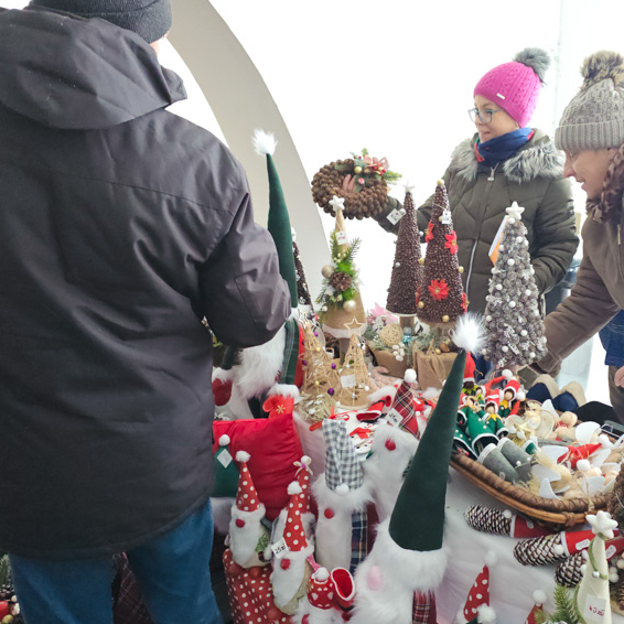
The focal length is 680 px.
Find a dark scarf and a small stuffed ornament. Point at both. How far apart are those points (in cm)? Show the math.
Dark scarf: at (619, 175), depth ≈ 178.3 cm
Small stuffed ornament: at (342, 502), depth ≈ 174.6 cm
Gap in the image plane ≈ 111.4 cm
Depth gap = 178.3 - 174.6 = 3.7 cm
Total distance = √(gap in the image plane² + depth gap²) = √(111.4² + 3.7²) = 111.5 cm
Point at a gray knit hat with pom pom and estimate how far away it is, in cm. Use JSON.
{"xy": [601, 107], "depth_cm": 177.1}
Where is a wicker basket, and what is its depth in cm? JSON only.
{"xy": [527, 497], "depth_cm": 144.2}
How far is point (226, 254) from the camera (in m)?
1.41
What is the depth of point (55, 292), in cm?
129.7
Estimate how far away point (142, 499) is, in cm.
144.9
